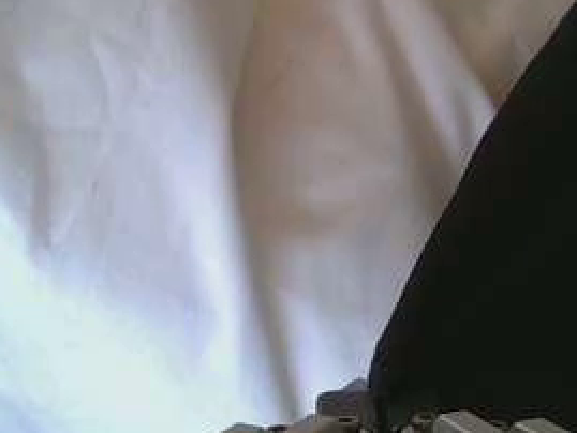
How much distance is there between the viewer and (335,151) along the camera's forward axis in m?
0.32

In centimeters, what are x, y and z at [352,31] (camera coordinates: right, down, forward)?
(2.7, -7.7, 35.0)

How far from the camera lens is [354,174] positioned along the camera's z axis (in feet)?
1.03

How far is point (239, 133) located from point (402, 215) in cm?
6.7

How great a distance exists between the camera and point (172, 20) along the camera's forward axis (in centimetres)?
27.6

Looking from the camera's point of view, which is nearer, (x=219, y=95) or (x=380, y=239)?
(x=219, y=95)

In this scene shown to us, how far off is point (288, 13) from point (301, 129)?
0.06 metres

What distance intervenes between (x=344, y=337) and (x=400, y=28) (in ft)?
0.46

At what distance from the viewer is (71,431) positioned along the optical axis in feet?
0.94

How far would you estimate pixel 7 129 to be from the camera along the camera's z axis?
25.1 cm

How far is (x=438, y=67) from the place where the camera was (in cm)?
35.2

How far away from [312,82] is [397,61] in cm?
4.1

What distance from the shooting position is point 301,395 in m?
0.29

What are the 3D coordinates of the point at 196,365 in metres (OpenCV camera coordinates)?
(-0.029, 0.048, 0.274)

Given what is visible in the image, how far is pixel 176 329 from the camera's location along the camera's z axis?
27.0 centimetres

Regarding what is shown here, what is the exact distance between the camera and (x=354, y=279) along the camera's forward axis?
0.984ft

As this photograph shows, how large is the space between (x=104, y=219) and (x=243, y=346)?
61 millimetres

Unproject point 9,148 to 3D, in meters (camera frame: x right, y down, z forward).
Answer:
(-0.081, -0.020, 0.250)

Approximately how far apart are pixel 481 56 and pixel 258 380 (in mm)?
182
